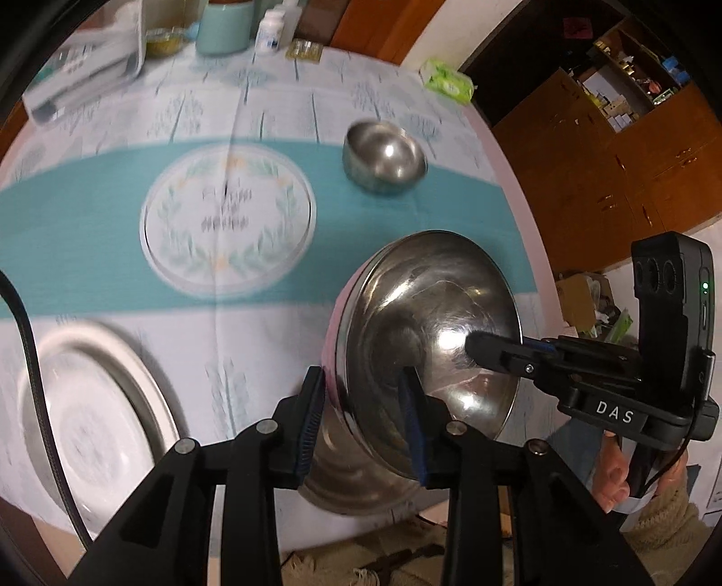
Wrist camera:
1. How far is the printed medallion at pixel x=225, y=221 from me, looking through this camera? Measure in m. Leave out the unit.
0.262
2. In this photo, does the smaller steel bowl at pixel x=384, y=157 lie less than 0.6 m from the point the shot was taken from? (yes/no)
Yes.
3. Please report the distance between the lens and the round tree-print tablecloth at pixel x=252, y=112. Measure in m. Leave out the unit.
0.311
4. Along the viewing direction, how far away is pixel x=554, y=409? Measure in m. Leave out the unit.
0.387
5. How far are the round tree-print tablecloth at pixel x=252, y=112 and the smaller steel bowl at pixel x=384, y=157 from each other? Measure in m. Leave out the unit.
0.208
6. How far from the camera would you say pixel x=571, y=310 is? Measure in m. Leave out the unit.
1.262
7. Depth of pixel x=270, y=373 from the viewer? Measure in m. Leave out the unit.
0.243
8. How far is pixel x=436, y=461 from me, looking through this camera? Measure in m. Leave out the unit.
0.068
